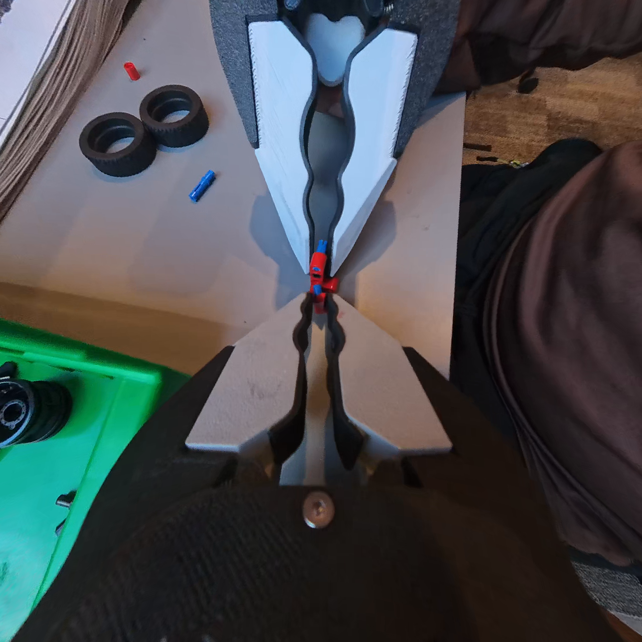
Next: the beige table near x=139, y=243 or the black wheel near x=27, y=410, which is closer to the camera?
black wheel
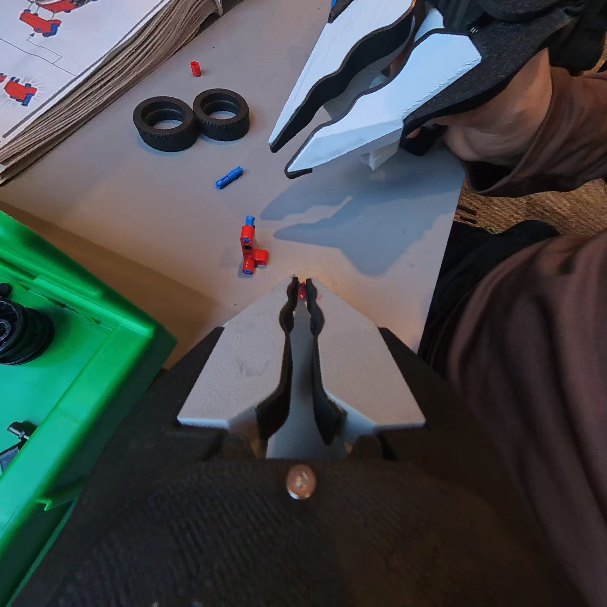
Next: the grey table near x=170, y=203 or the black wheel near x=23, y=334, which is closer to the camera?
black wheel
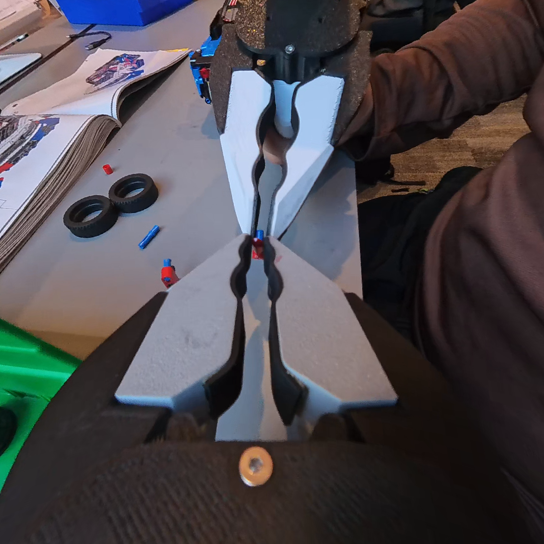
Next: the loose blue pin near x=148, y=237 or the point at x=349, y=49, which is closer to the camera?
point at x=349, y=49
